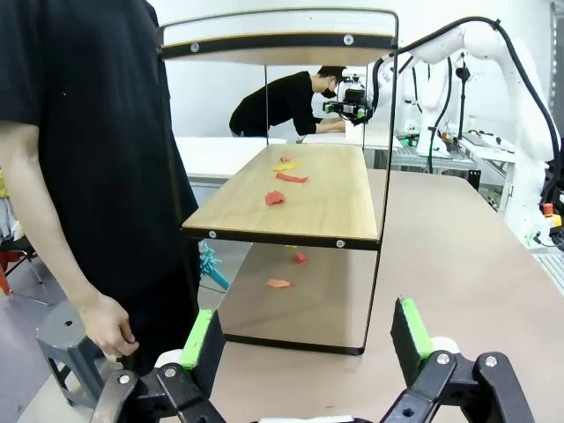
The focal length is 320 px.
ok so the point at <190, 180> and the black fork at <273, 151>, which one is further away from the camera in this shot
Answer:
can't see any black fork
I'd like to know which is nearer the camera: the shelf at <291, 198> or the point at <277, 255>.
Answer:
the shelf at <291, 198>
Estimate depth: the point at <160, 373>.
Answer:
90 millimeters
